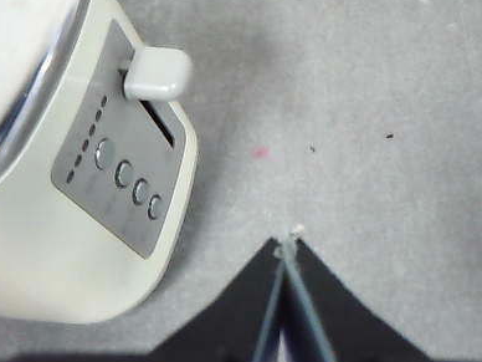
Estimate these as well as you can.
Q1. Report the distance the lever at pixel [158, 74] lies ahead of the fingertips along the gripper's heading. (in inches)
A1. About 5.4 in.

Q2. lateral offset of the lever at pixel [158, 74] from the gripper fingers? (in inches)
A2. 2.5 in to the left, approximately.

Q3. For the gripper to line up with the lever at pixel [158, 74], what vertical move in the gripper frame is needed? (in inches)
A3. Jog 0.3 in up.

